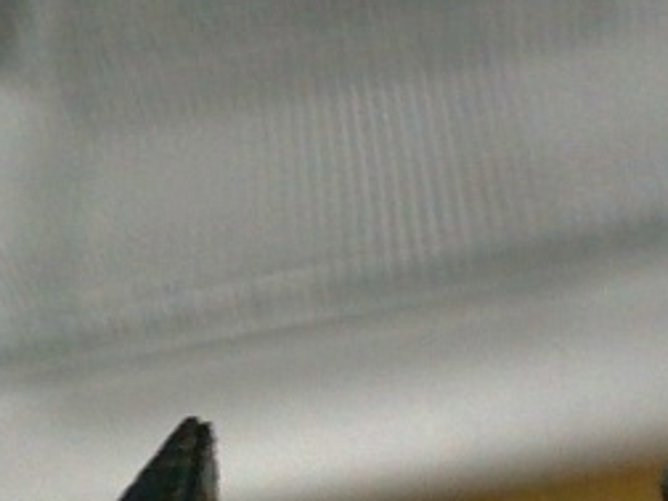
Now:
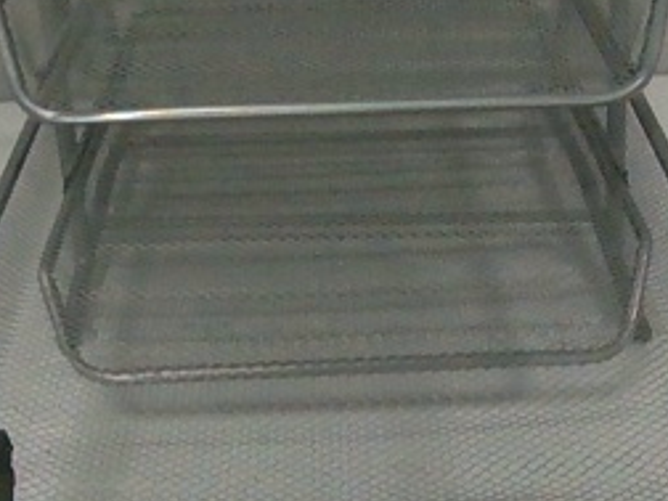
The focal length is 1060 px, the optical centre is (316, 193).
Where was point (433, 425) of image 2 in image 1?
[493, 73]
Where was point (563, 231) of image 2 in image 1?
out of view
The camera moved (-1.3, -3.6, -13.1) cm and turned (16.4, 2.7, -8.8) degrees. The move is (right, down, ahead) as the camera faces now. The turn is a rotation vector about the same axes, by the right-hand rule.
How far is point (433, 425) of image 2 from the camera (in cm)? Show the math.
In image 1: (493, 73)
Lens distortion: small
Without the rotation = (493, 73) rotated by (-16.4, -2.7, 8.8) degrees = (437, 402)
Disparity in y = 402 − 425 = -23 px
Pixels from centre = 402 − 193 = 209 px
Depth = (focal length × move down − pixels from centre × move ahead) / disparity = (1060 × (-3.6) − 209 × (-13.1)) / (-23) = (-3816 − (-2737.9)) / (-23) = -1078.1 / (-23) = 46.9 cm
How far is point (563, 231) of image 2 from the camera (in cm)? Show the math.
In image 1: out of view, so can't triangulate
Depth by eye ≈ 60.1 cm
